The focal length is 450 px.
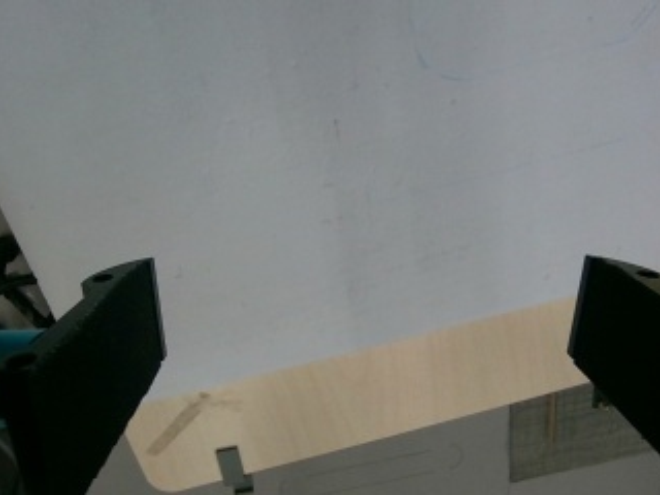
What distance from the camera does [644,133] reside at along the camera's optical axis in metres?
0.359

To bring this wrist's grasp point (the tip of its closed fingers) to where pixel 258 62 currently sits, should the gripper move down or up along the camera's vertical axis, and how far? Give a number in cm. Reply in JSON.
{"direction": "up", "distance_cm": 12.9}

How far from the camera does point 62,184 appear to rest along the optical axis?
301mm

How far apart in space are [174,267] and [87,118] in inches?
4.61

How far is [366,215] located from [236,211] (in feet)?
0.320

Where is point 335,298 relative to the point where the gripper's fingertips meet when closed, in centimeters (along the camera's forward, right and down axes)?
(25.1, -0.2, 3.4)

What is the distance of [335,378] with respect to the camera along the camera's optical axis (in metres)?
0.404

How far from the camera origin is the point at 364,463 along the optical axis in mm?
1197

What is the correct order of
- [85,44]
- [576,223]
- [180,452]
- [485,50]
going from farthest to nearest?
[180,452] → [576,223] → [485,50] → [85,44]

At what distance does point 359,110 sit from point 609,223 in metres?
0.237

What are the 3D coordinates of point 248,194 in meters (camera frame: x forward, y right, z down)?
(0.324, -0.059, -0.038)

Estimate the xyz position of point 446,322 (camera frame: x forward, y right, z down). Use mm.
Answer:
(388, 100, 65)

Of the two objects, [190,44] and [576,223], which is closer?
[190,44]

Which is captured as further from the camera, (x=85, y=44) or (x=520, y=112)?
(x=520, y=112)

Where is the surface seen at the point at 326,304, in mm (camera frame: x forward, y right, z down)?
(364, -3, 46)

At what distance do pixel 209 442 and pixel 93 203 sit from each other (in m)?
0.240

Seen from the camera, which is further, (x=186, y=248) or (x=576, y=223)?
(x=576, y=223)

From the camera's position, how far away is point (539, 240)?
0.376m

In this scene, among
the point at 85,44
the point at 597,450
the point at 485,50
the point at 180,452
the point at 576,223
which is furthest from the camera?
the point at 597,450

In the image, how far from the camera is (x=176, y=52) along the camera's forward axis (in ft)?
0.938

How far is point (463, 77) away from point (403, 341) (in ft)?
0.728

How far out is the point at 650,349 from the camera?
82 millimetres

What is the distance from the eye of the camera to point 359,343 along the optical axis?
38.2cm

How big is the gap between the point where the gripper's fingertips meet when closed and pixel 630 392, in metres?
0.062

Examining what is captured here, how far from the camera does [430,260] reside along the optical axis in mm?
366

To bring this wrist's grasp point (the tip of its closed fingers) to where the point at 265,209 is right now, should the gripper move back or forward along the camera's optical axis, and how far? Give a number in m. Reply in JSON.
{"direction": "forward", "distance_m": 0.218}

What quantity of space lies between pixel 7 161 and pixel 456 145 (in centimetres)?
31.4
